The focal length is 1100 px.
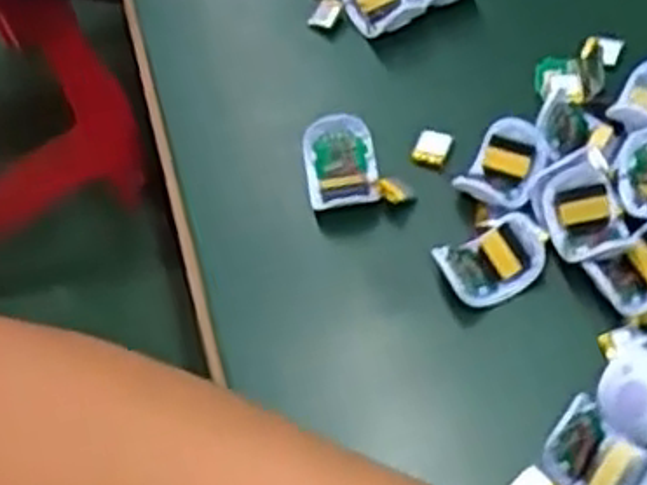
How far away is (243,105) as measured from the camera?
0.592 meters

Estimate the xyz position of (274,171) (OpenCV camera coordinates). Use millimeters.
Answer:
(-28, -41, 627)

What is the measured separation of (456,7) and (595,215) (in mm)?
146

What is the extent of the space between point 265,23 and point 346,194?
5.59 inches

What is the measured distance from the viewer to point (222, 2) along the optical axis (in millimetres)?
588

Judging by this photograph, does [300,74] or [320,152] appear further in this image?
[300,74]

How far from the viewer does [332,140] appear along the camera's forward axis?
1.595ft

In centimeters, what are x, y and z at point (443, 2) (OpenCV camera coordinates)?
(5.9, -11.8, 53.2)

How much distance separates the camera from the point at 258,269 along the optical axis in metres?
0.683

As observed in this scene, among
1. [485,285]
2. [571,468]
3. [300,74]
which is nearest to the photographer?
[571,468]

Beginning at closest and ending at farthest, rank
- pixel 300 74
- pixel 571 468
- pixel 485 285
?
pixel 571 468 < pixel 485 285 < pixel 300 74

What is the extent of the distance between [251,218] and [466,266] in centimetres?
23.3

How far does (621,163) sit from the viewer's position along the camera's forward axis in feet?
1.500

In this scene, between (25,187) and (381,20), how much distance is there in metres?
0.863

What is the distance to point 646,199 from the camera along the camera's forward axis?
447 millimetres

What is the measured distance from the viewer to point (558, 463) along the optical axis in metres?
0.391

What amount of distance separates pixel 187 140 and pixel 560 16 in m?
0.223

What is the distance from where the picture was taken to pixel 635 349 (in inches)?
16.11

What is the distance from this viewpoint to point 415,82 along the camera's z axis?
545 mm

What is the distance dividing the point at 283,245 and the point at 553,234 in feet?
0.828

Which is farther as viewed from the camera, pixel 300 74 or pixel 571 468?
pixel 300 74

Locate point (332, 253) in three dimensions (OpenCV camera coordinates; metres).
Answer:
(0.006, 0.007, 0.663)
